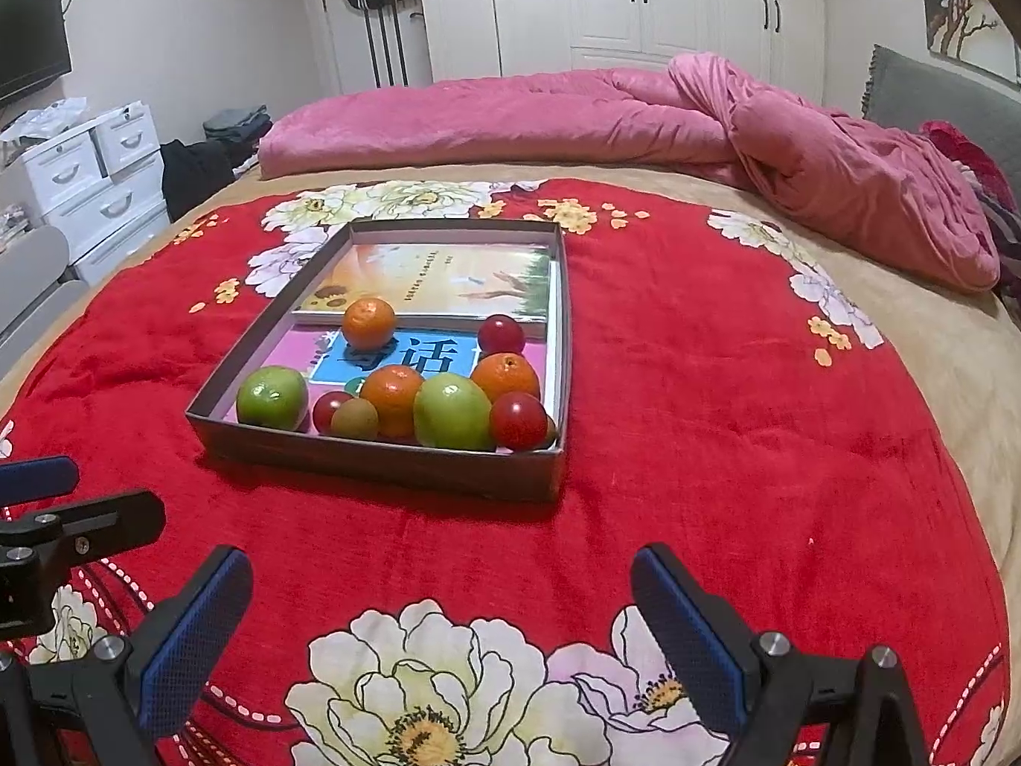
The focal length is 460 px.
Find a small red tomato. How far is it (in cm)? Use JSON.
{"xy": [522, 420], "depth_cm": 21.1}
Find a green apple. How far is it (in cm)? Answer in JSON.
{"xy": [451, 410], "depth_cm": 22.3}
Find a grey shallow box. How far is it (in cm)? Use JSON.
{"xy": [530, 478], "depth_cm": 21.9}
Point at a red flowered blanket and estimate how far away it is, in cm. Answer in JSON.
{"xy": [443, 679], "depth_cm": 16.9}
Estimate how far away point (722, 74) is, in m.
0.568
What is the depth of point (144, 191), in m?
1.217
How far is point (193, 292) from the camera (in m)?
0.430
